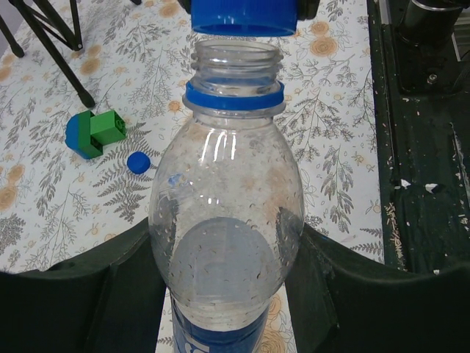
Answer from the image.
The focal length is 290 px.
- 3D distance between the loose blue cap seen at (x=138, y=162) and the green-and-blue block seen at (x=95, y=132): 7.8 cm
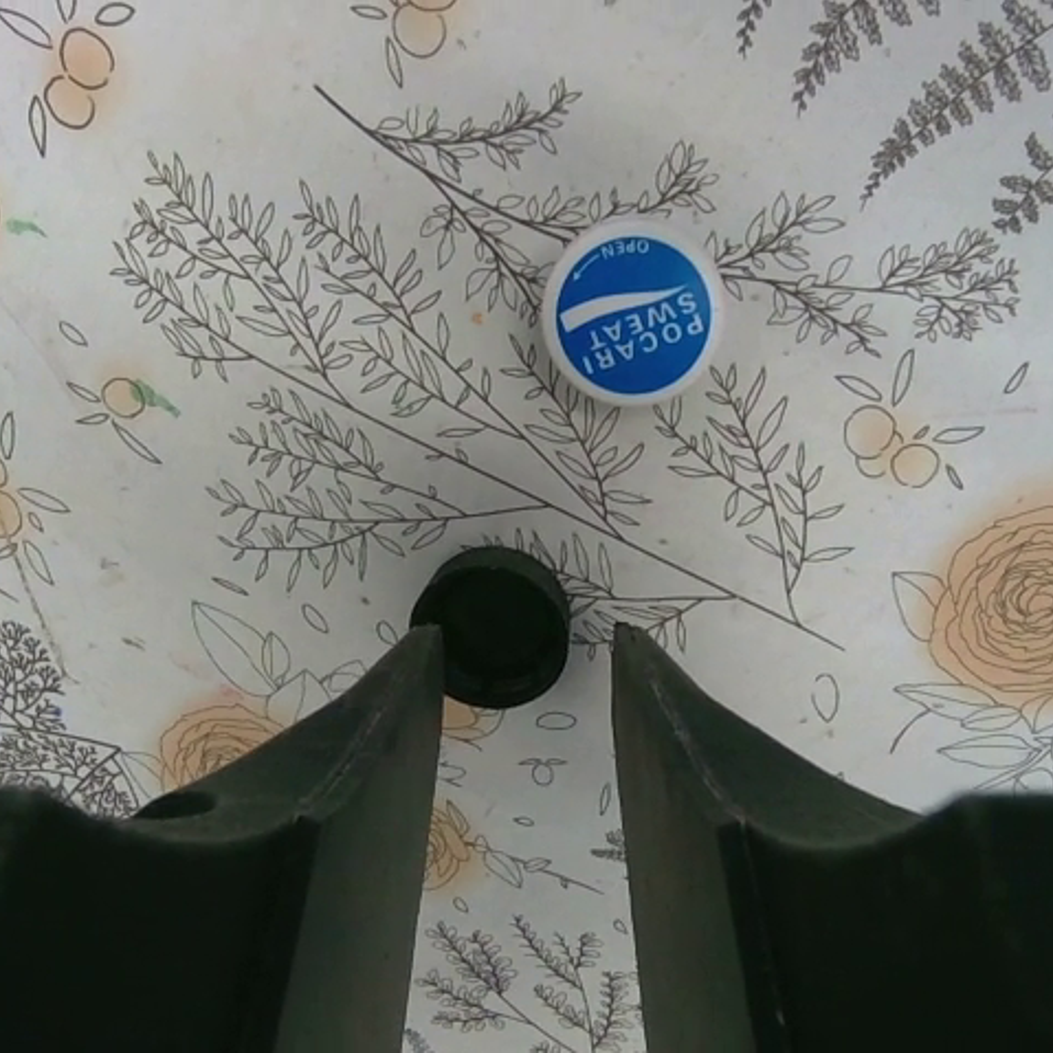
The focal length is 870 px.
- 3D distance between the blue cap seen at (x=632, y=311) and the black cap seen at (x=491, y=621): 6.4 cm
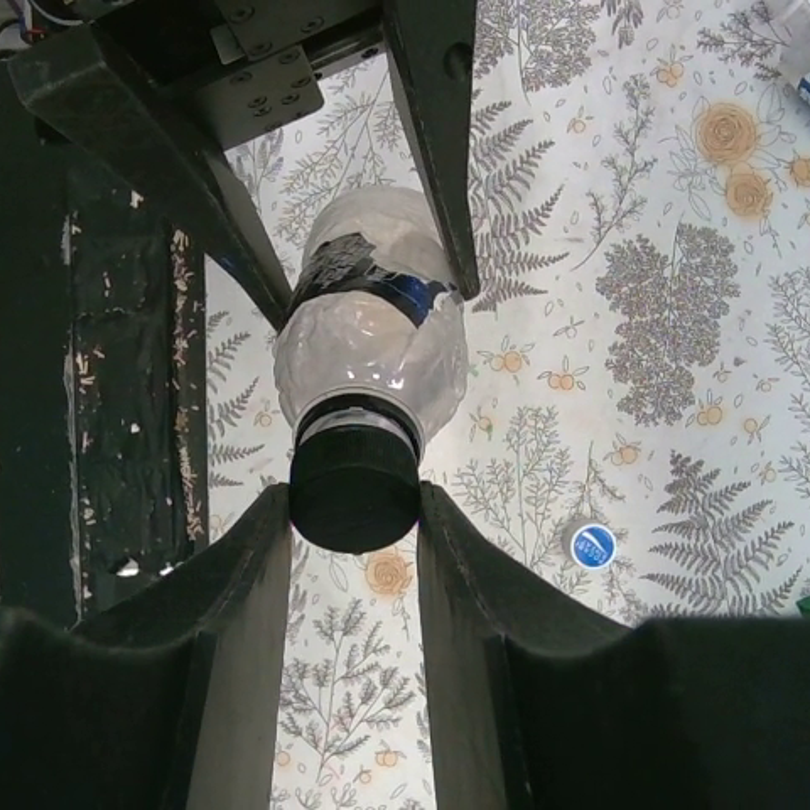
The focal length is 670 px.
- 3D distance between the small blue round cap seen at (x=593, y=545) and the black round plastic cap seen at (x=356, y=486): 31.0 cm
